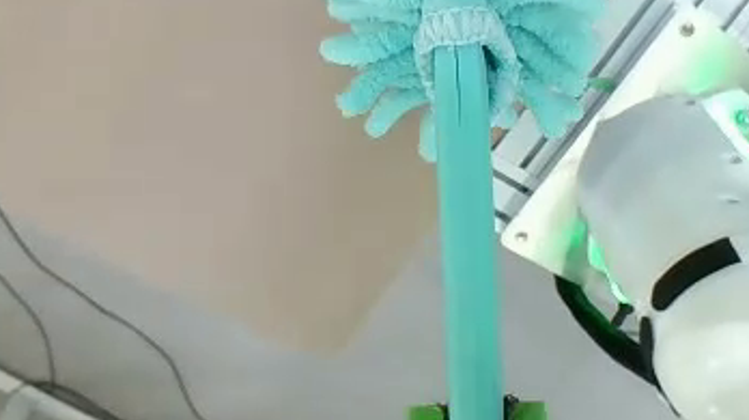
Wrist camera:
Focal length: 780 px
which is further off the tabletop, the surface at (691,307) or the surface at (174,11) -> The one that's higher is the surface at (691,307).
